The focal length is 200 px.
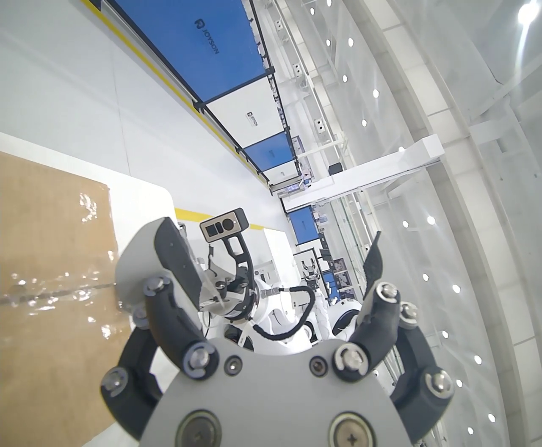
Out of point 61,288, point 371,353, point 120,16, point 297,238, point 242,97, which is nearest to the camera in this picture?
point 371,353

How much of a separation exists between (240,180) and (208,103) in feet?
4.325

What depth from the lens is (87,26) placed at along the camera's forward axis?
1215 mm

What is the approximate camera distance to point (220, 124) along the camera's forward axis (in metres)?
3.202

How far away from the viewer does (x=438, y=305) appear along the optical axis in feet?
18.266

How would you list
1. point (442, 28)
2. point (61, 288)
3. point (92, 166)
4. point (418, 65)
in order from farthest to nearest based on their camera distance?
point (418, 65)
point (442, 28)
point (92, 166)
point (61, 288)

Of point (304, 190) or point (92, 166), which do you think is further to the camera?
point (304, 190)

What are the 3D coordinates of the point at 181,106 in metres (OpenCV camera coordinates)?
(-1.105, -1.372, 2.299)

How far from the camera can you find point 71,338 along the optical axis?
0.151m

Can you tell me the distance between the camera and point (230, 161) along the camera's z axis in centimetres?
348.0

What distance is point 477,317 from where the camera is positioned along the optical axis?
455.6 centimetres

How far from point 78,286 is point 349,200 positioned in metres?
7.528

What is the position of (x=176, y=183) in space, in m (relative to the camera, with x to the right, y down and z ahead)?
(-0.872, -0.350, 1.741)

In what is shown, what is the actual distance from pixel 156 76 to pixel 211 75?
0.673m

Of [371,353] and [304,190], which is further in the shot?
[304,190]

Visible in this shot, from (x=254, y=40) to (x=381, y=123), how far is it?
4.497 m

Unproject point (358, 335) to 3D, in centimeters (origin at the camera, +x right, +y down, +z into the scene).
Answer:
(2.8, 3.9, 6.9)

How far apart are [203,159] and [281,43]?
5551 mm

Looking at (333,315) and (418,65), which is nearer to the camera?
(333,315)

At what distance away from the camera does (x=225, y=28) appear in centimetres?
189.1

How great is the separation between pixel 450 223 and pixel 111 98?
6.677 metres

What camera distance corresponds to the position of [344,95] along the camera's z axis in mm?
6388

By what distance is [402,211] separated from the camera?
6161mm
